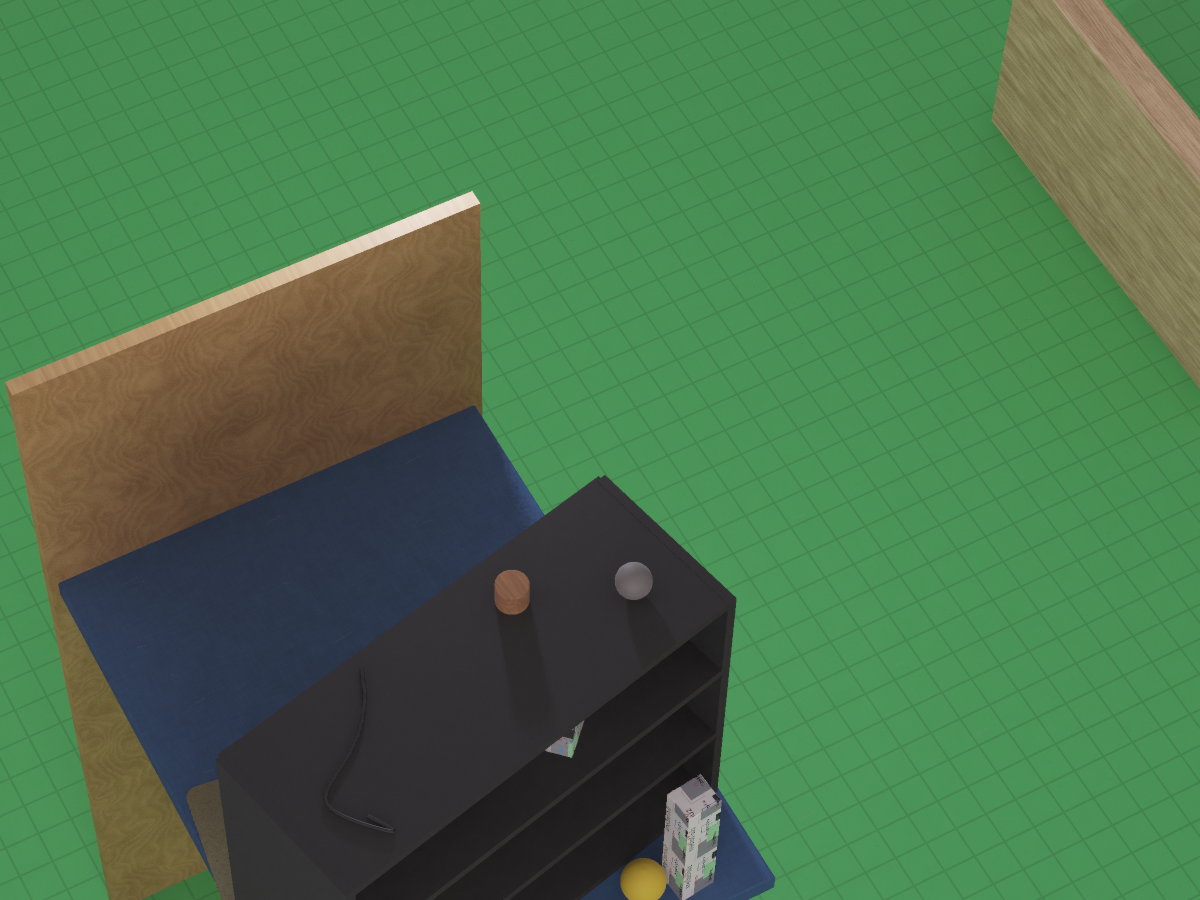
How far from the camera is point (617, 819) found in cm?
404.3

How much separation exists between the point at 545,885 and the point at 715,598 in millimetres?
460

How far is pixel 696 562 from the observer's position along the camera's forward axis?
3758 mm

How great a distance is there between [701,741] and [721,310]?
1667 millimetres

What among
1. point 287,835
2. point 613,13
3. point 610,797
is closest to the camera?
point 287,835

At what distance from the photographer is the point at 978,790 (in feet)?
16.577

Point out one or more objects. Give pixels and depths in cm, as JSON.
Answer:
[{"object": "box", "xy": [691, 837], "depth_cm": 388.2}, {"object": "ball", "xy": [643, 880], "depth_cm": 396.0}]

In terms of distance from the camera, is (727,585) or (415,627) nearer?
(415,627)

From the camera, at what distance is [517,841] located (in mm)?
3872

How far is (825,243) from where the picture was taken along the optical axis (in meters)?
5.601

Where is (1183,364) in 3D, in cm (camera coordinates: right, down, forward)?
(89.7, -13.1, 547.0)

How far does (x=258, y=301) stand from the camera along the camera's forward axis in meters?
3.991

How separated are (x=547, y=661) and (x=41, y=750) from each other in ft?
5.156

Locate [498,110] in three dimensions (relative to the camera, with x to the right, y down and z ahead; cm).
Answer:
(-16.4, -54.8, 574.0)

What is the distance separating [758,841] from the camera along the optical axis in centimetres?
499.9

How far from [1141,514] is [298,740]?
204.3 cm

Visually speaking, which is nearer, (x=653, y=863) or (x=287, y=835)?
(x=287, y=835)

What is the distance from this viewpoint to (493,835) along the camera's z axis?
12.212 ft
